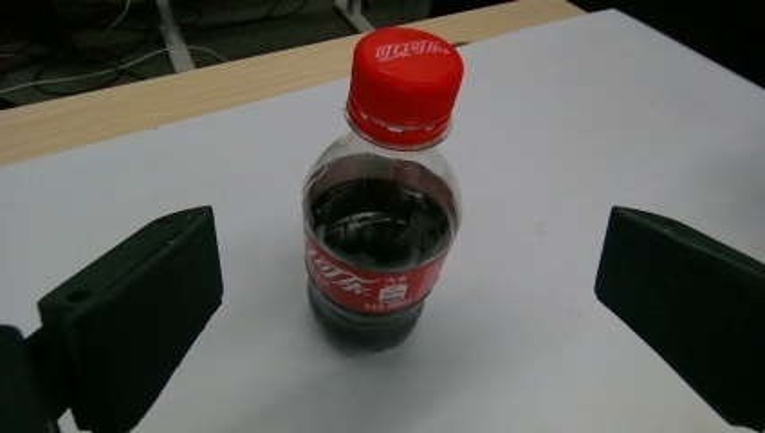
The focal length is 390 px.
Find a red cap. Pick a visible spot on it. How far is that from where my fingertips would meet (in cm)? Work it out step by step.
Where the fingertips would meet: pixel (417, 223), depth ≈ 11.2 cm
Red cap: pixel (406, 62), depth ≈ 11.6 cm
Forward = object depth − fingertip depth = 11.6 − 11.2 = 0.4 cm
Right of the fingertips ≈ -0.3 cm
Down from the fingertips ≈ -4.8 cm
Total distance = √(forward² + right² + down²) = √(0.4² + (-0.3)² + (-4.8)²) = 4.8 cm
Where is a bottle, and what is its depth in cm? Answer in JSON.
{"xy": [381, 192], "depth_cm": 13.8}
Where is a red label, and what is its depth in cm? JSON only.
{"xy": [372, 293], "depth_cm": 15.1}
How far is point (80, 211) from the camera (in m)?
0.246
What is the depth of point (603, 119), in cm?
37.3
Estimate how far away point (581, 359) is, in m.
0.226
